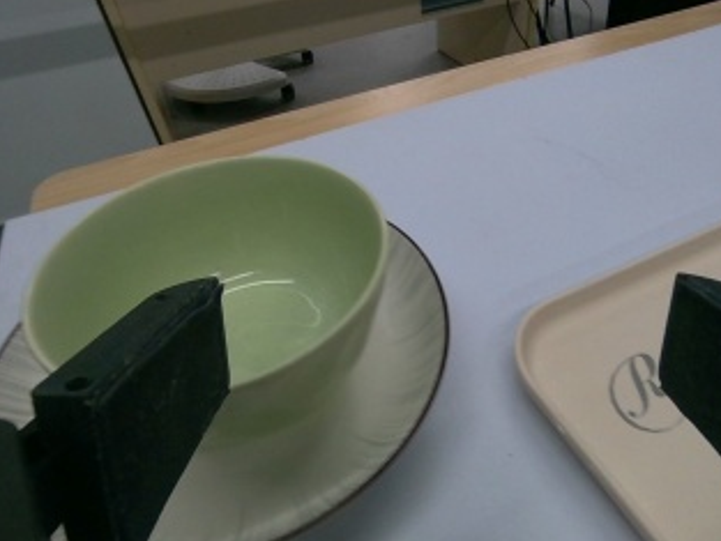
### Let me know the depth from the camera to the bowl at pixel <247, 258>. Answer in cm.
23.3 cm

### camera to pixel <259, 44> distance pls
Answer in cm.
125.4 cm

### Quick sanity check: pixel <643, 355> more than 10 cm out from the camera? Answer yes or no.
Yes

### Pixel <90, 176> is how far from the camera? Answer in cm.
41.8 cm

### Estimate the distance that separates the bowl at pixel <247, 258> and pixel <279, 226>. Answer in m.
0.023 m

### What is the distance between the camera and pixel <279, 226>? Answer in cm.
22.6 cm

